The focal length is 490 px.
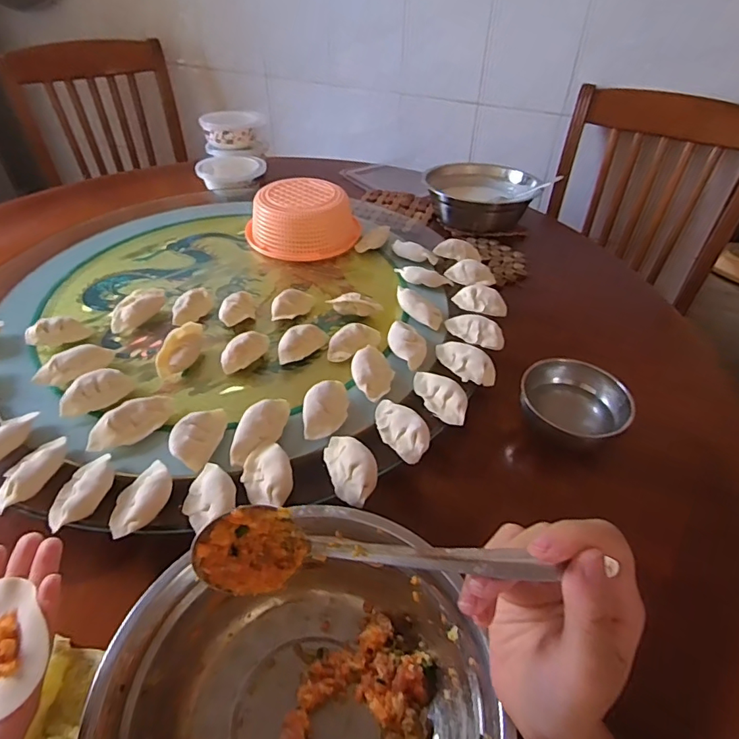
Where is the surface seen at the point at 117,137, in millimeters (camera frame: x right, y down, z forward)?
(-718, -660, 1398)

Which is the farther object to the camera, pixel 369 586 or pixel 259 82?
pixel 259 82

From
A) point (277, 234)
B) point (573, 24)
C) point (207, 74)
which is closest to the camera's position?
point (277, 234)

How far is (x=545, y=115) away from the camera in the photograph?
115.0 cm

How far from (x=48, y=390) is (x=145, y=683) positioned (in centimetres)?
31.4

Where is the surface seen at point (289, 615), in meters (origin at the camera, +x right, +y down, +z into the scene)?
(-0.064, 0.196, 0.391)

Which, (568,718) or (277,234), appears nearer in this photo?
(568,718)

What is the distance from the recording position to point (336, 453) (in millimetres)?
442

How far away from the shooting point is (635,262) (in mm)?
1181

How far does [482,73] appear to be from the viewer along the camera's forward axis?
1.17m

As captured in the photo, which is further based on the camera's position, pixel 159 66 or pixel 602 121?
pixel 159 66

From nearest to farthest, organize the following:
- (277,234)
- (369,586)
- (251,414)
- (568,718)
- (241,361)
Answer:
(568,718)
(369,586)
(251,414)
(241,361)
(277,234)

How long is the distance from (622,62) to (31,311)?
3.898 feet

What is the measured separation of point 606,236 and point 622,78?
0.33 meters

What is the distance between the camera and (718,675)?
403 mm

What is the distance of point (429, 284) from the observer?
657mm

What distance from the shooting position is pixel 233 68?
1383mm

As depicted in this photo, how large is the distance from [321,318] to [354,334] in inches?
2.83

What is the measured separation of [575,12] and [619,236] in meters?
0.49

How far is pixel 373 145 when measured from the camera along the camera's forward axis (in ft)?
4.50

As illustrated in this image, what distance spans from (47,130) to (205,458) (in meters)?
1.36

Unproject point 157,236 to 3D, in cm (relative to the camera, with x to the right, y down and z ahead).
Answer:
(-32.1, -20.2, 74.3)

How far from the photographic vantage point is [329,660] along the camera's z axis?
361 millimetres
